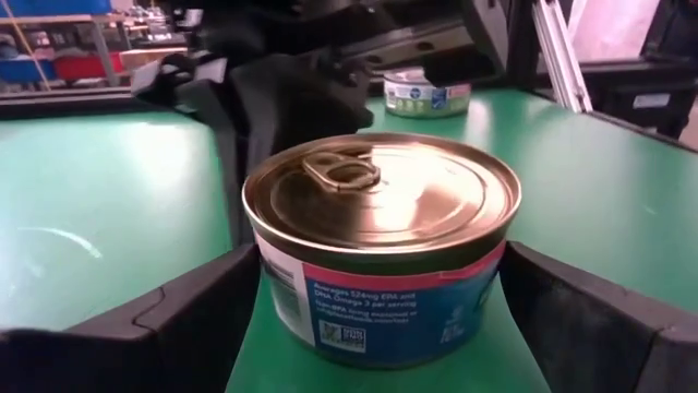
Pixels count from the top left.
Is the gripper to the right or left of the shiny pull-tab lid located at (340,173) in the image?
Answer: right
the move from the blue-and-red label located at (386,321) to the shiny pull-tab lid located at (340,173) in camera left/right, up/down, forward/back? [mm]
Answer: 13 left, 41 up, 30 forward
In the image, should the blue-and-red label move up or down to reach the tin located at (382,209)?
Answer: up
